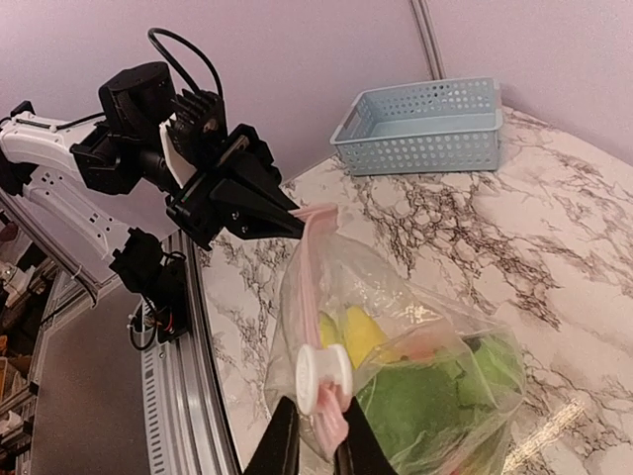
What's the length of the vector from pixel 519,118 to pixel 472,201 (m)? 0.261
Pixel 158,257 and pixel 384,15: distance (m)? 0.703
Work out which of pixel 119,229 and pixel 384,15 is closer to the camera. pixel 119,229
how far is it pixel 228,395 to pixel 119,229
Answer in m. 0.304
i need the depth for pixel 519,118
Answer in m. 0.555
Let me know the depth of pixel 472,201. Answer in m. 0.469
distance camera pixel 158,257
Answer in m. 0.537
